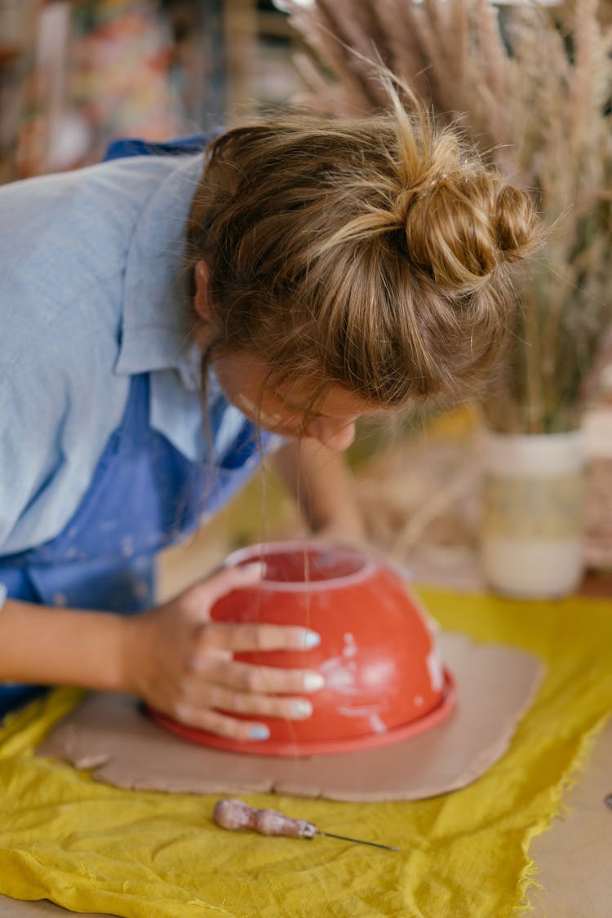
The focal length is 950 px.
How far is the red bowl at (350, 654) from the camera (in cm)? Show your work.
Edges: (154, 715), (444, 715)
Real size across the view ~ 25.9 cm
Size in the image = 444 - 154 = 290 px
Depth = focal length * real size / size in the image = 950 * 25.9 / 290 = 84.8 cm
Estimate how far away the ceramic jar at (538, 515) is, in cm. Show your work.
Edges: (532, 435), (532, 598)
Real size across the view ~ 19.5 cm
Size in the image = 598 - 435 = 163 px
Depth = focal length * real size / size in the image = 950 * 19.5 / 163 = 113.7 cm
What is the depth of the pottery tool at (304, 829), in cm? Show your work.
Edges: (212, 820), (396, 848)
Real size across the view ~ 13.7 cm
Size in the image = sqrt((396 - 212)**2 + (848 - 820)**2) = 186 px
Depth = focal length * real size / size in the image = 950 * 13.7 / 186 = 70.0 cm
